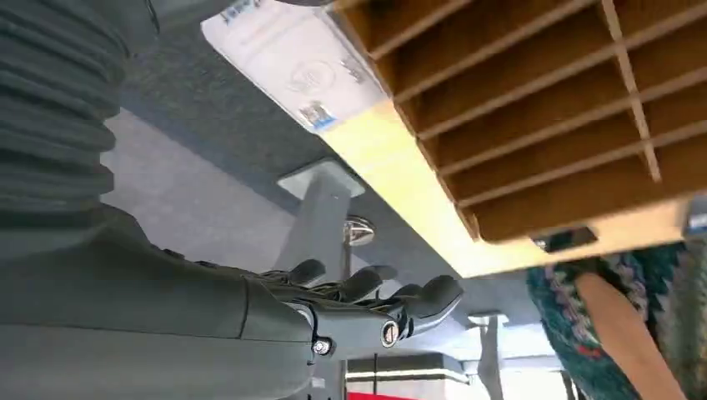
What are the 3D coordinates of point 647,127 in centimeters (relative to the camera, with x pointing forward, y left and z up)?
(17.1, -14.1, 3.6)

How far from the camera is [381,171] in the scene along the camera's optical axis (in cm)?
38.9

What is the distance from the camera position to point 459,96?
0.654 feet

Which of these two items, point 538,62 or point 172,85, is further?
point 172,85

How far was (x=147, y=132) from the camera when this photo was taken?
1452mm

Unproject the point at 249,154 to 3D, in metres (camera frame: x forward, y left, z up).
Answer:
(1.555, 0.450, 0.207)

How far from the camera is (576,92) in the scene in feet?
0.596

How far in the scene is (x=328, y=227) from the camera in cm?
149.8

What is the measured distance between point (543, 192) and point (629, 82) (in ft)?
0.247

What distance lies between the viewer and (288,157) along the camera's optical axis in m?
1.563

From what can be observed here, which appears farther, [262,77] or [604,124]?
[262,77]

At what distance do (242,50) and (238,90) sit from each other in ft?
3.593

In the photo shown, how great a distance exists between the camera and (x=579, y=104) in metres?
0.178

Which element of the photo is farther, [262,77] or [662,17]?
[262,77]

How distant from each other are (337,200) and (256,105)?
526mm

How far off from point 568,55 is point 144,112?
4.958 feet

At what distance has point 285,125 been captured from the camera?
54.93 inches

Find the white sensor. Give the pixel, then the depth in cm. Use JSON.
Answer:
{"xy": [300, 70], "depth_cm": 25.3}
